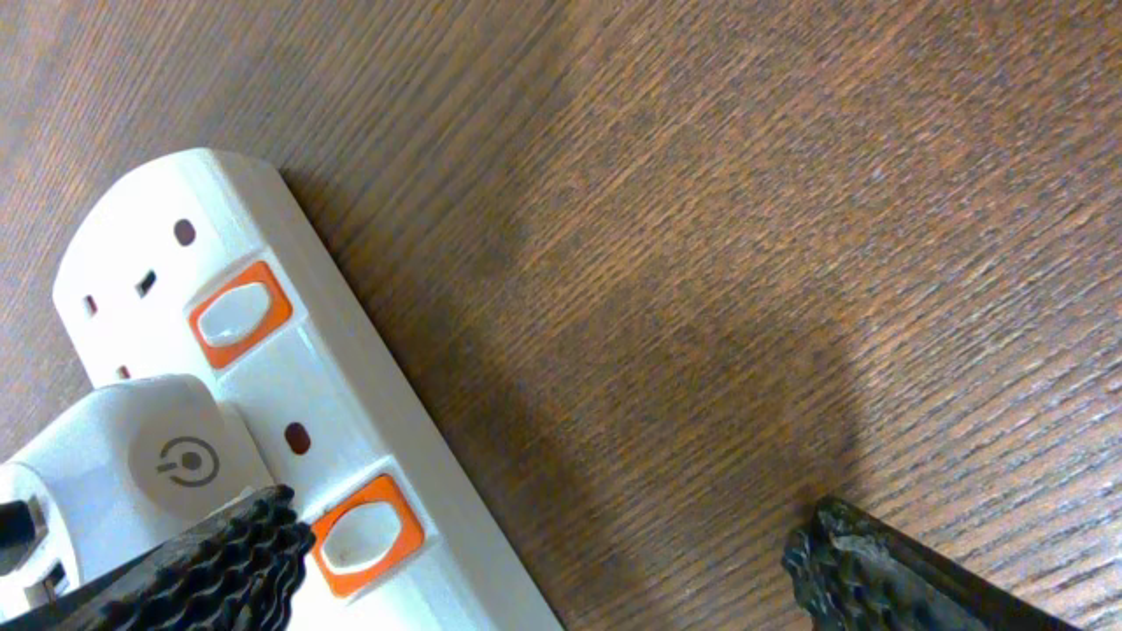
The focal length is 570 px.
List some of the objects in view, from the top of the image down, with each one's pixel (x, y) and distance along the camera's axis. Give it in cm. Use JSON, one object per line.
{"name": "white power strip", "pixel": [202, 263], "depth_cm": 12.9}
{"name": "white plug adapter", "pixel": [130, 467], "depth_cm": 9.1}

